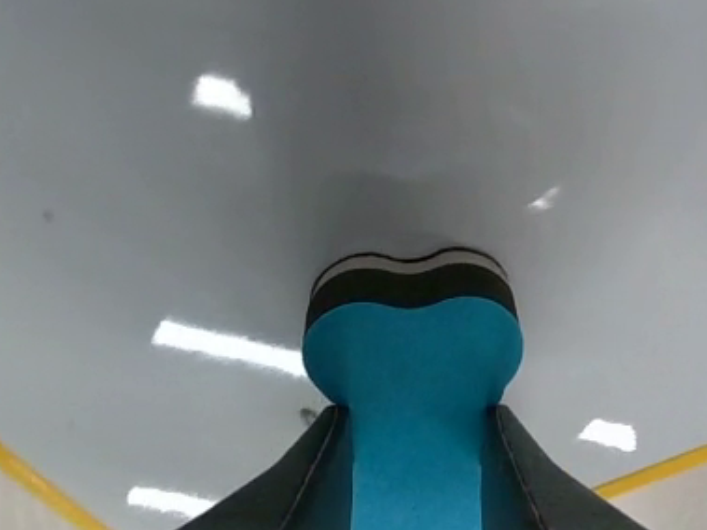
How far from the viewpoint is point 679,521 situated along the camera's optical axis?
0.605 ft

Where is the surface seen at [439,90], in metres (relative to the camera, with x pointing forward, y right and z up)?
(0.125, 0.015, 0.029)

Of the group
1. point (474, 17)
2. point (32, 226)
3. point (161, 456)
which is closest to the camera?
point (474, 17)

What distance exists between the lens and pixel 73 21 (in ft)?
0.40

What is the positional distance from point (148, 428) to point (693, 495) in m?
0.14

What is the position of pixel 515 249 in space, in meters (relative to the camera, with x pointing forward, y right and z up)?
(0.140, 0.032, 0.003)

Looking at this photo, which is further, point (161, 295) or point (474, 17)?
point (161, 295)

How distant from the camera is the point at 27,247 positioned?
0.14 metres

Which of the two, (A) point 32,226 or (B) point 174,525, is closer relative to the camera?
(A) point 32,226

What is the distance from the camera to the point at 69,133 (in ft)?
0.43

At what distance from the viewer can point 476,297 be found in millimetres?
127

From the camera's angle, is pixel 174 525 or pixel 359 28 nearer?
pixel 359 28

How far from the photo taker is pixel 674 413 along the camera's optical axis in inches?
6.39

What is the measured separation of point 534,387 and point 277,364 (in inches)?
2.24

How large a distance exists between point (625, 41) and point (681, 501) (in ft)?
0.40

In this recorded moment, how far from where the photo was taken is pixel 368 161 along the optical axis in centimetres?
13.2

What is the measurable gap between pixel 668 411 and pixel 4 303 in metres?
0.14

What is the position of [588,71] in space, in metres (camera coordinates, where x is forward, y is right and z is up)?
(0.123, 0.040, 0.032)

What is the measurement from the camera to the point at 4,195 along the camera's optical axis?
0.14m

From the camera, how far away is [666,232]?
0.14 m

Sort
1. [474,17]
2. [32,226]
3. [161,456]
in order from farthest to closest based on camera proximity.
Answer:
[161,456]
[32,226]
[474,17]

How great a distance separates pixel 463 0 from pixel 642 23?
0.03m

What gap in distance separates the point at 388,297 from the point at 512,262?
27 millimetres
